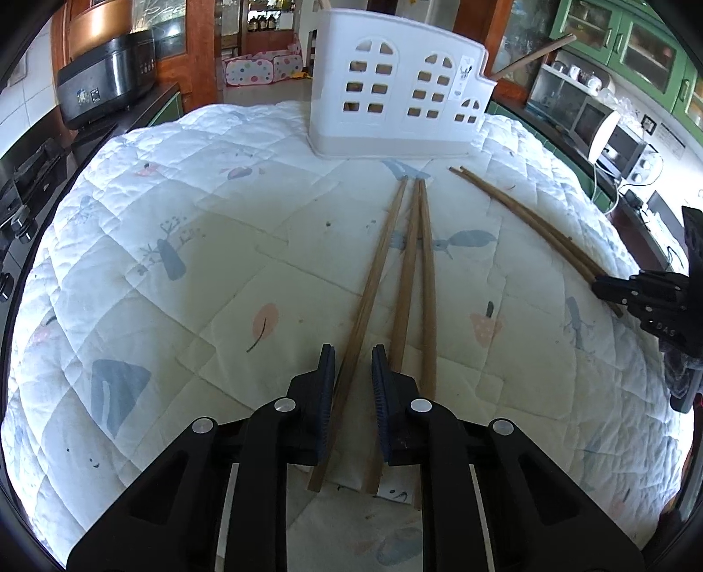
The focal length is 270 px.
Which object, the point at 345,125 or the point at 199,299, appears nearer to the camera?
the point at 199,299

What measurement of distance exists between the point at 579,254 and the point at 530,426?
20.5 cm

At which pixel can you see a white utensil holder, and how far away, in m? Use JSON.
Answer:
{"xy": [395, 92], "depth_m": 0.193}

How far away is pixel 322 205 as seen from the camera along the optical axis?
0.633ft

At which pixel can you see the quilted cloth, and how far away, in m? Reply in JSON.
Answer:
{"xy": [175, 229], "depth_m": 0.162}

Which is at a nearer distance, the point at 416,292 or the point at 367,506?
the point at 367,506

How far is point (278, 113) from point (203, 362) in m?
0.314

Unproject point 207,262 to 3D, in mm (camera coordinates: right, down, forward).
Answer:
(-91, -13, 150)

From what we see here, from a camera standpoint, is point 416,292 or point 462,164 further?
point 462,164

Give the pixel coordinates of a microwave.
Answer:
(602,128)

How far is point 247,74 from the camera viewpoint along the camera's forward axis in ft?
8.506

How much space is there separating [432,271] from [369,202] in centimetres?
7.5

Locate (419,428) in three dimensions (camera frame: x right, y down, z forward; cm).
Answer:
(1.9, 4.3, 7.1)

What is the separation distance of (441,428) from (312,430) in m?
0.037

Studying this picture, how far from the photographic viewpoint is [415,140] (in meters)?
0.242

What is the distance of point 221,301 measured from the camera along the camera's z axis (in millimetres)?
137

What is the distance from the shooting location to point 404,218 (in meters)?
0.197

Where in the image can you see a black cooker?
[105, 74]

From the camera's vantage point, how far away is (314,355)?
0.129m

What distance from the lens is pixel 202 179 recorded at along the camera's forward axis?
0.648 feet

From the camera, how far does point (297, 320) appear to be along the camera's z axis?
5.42 inches
